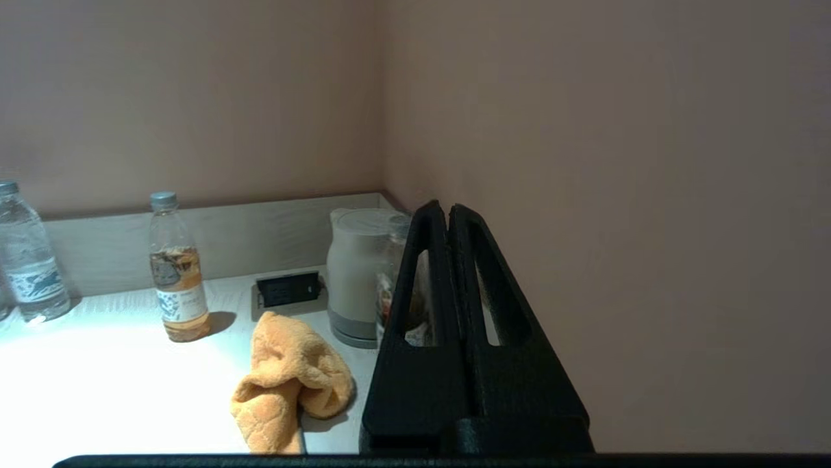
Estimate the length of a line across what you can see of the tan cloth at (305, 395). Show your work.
Real span: about 12.4 cm
Edges: (245, 376), (343, 408)
Span in the image = sqrt((343 - 245)^2 + (408 - 376)^2) = 103 px
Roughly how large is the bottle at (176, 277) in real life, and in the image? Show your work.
Real span: about 23.1 cm
Edges: (163, 191), (187, 340)
Span in the image = sqrt((187 - 163)^2 + (340 - 191)^2) = 151 px
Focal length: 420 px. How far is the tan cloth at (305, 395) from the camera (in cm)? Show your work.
Distance from the camera = focal length * real span / span in the image = 420 * 12.4 / 103 = 50.6 cm
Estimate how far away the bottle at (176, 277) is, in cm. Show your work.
Distance from the camera = focal length * real span / span in the image = 420 * 23.1 / 151 = 64.3 cm
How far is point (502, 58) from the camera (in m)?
0.422
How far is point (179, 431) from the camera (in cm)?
49.4
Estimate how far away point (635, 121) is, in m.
0.286
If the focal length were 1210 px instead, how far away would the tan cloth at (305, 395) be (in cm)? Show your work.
Distance from the camera = focal length * real span / span in the image = 1210 * 12.4 / 103 = 145.7 cm
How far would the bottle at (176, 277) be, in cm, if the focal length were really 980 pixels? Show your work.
Distance from the camera = focal length * real span / span in the image = 980 * 23.1 / 151 = 149.9 cm
